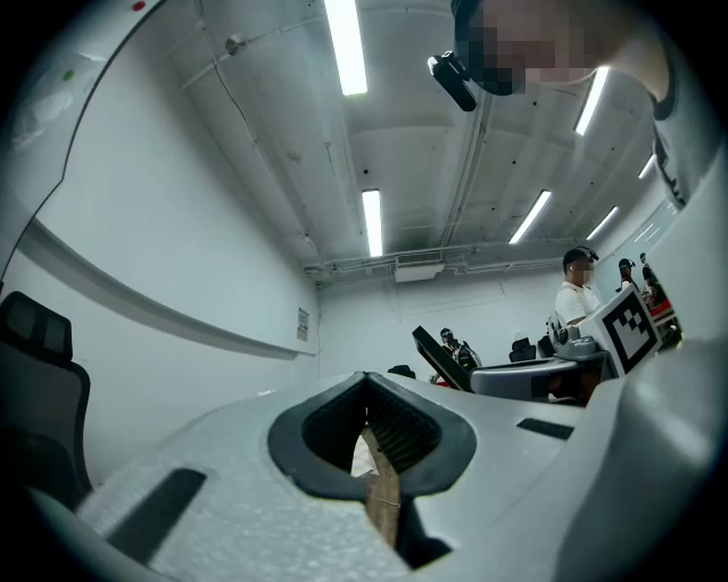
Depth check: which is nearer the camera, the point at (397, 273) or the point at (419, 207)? The point at (419, 207)
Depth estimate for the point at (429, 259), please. About 3.12 m
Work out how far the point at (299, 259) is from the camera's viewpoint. About 3.05 m
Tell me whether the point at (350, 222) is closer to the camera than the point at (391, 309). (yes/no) Yes
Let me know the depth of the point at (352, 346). About 3.34 m
